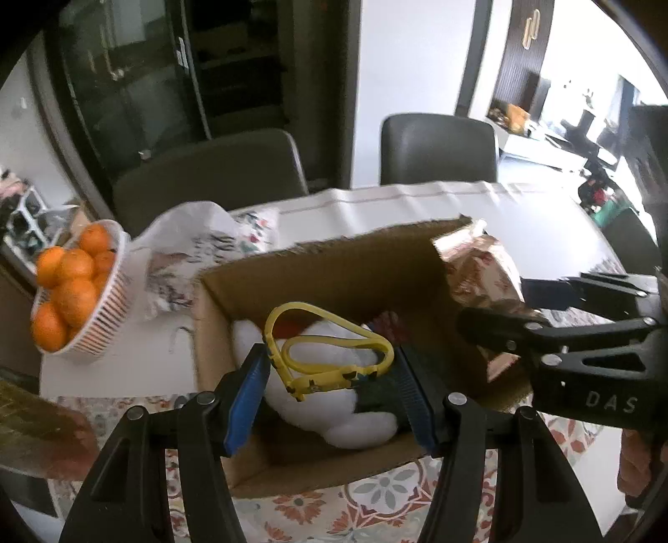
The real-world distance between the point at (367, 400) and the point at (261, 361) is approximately 12 cm.
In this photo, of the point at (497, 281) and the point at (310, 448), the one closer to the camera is the point at (497, 281).
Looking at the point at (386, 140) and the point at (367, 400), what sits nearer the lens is the point at (367, 400).
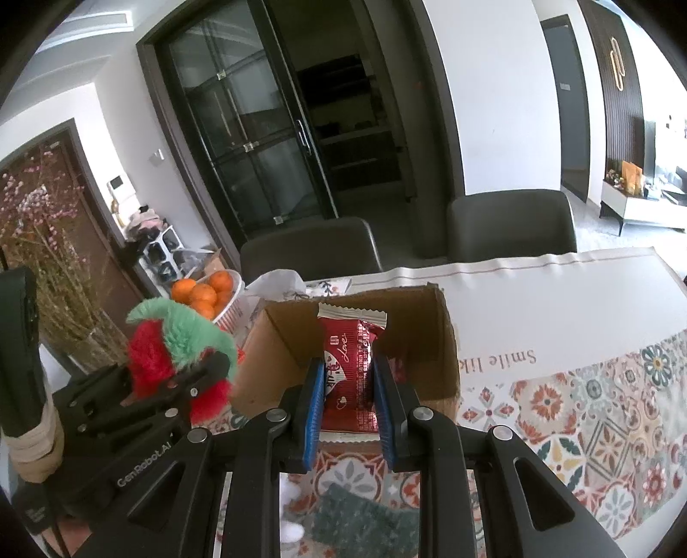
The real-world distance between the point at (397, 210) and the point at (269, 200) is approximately 135 cm.
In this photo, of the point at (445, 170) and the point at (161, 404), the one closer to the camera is the point at (161, 404).
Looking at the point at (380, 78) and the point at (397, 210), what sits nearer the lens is the point at (380, 78).
